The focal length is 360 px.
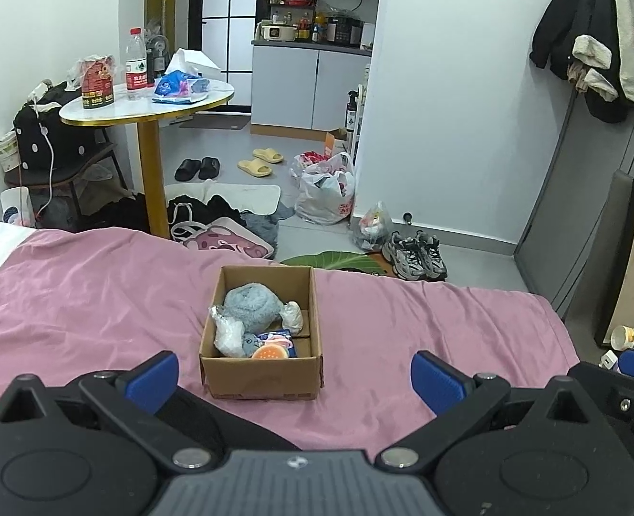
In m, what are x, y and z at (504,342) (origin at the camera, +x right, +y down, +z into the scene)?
(0.352, 0.153, 0.586)

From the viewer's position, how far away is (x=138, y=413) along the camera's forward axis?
0.070 m

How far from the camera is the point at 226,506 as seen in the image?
0.045m

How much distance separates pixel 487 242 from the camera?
1691 millimetres

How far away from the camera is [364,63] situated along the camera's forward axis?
228.4 cm

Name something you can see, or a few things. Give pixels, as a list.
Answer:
- blue packet (278, 336)

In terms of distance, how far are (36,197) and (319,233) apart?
1.281 m

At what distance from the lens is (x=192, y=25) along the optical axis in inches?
99.08

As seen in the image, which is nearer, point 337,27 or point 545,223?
point 545,223

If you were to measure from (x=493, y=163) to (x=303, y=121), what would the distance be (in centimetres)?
159.0

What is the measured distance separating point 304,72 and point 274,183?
1007 mm

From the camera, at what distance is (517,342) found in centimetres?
60.1

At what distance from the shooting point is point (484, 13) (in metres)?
1.065

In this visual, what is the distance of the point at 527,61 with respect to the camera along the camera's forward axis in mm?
1146

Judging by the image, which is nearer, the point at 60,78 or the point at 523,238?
the point at 60,78

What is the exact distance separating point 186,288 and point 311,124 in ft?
7.438

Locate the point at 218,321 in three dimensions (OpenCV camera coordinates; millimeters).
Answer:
(-138, 89, 483)

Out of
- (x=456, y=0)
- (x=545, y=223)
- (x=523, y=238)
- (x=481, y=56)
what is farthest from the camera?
(x=523, y=238)
